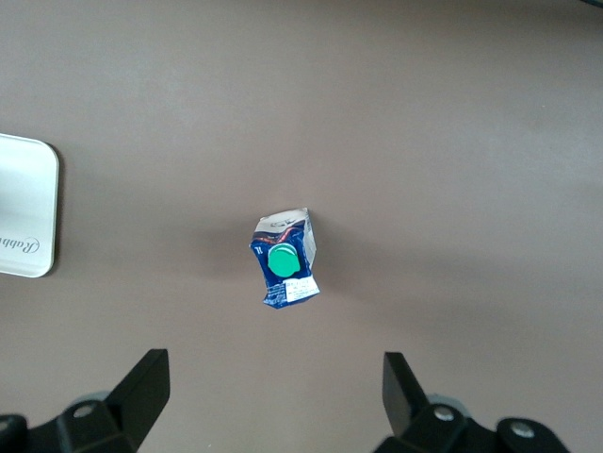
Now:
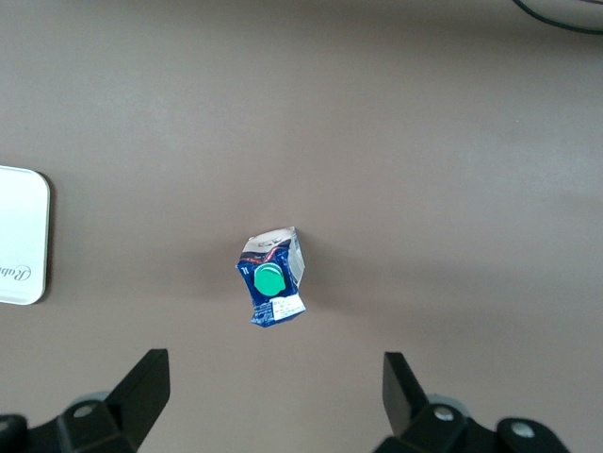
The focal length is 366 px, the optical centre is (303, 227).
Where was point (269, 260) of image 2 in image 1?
[284, 240]
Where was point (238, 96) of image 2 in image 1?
[254, 70]
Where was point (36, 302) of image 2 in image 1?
[44, 275]
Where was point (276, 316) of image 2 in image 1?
[289, 298]
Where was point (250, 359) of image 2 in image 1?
[257, 339]
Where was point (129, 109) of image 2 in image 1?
[141, 80]
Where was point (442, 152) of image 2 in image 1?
[463, 136]
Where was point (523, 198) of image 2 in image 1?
[544, 187]
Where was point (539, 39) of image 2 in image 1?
[574, 18]
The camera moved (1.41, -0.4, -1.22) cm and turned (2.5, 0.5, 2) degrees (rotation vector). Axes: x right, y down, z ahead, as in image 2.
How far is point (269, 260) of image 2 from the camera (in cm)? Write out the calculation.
Same point in image 1: (284, 240)
Lens distortion: small
With the camera's turn undone = (284, 240) rotated by (-2.5, -0.5, -2) degrees = (281, 257)
Disparity in x = 281 - 269 = 12 px
Pixels from centre = 281 - 303 = -22 px
Depth = (focal length × move right - pixels from centre × move ahead) / disparity = (366 × 1.41 - (-22) × (-1.22)) / 12 = (516.06 - 26.84) / 12 = 489.22 / 12 = 40.8 cm
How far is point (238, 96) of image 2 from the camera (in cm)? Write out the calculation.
Same point in image 1: (254, 70)
Lens distortion: small
With the camera's turn undone = (254, 70) rotated by (-2.5, -0.5, -2) degrees = (247, 90)
Disparity in x = 247 - 238 = 9 px, too small to triangulate
Estimated depth ≈ 55.2 cm
